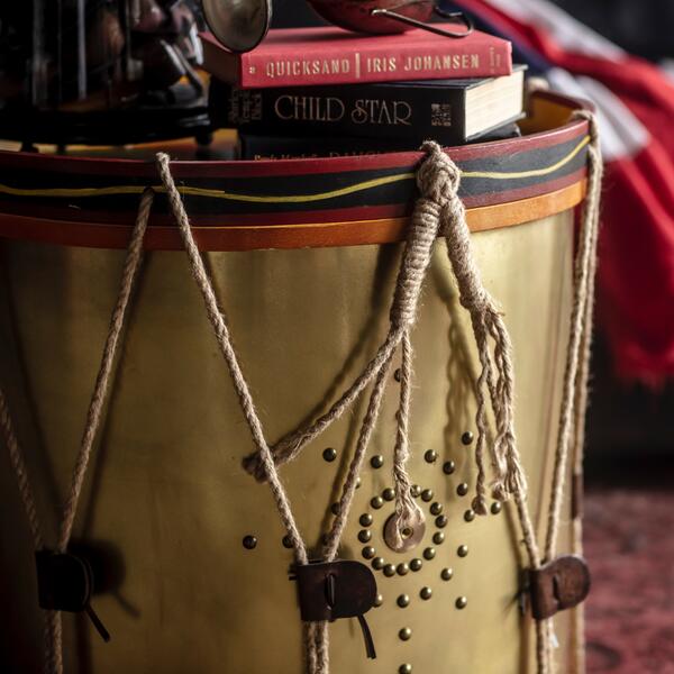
Need the bigger of the red book at (x=356, y=57) and the rope knot at (x=437, y=175).
The red book.
teleop here, will the rope knot at (x=437, y=175) fit between the pads at 0.2 ft open?
Yes.
what length is the black book at (x=375, y=108)
In feet, please.
0.9 ft.
How long is the stack of book at (x=362, y=91) in reality (feet)?
0.9 ft.
